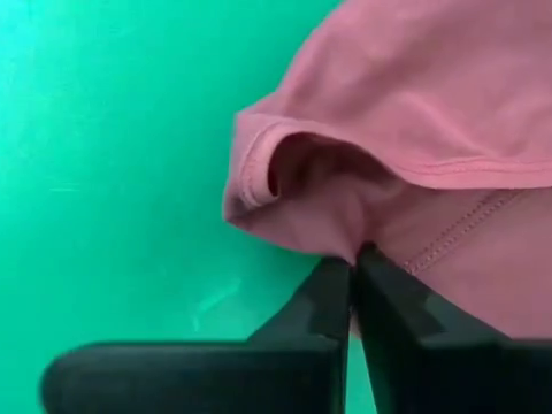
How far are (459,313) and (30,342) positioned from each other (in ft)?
0.39

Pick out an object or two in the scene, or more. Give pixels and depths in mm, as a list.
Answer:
- maroon cloth (340, 235): 97 mm

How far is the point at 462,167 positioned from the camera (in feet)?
0.30

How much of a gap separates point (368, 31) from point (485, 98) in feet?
0.12

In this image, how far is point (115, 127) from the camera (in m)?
0.10

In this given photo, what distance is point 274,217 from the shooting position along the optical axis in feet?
0.32

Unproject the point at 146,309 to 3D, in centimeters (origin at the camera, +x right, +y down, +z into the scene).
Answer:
(-3.7, 3.0, 11.1)

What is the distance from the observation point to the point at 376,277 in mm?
82

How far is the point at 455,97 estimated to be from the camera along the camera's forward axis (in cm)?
9.3

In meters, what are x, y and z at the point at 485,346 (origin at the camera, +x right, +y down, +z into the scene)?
(0.023, 0.016, 0.040)

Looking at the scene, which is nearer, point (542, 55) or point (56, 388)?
point (56, 388)

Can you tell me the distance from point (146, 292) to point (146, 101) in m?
0.05

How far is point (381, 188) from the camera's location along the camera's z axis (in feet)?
0.32

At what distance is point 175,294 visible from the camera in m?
0.11

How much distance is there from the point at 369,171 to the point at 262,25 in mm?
45

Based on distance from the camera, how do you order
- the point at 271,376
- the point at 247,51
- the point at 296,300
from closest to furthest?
the point at 271,376
the point at 296,300
the point at 247,51

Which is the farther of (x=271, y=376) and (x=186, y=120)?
(x=186, y=120)

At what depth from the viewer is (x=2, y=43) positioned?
3.92 inches
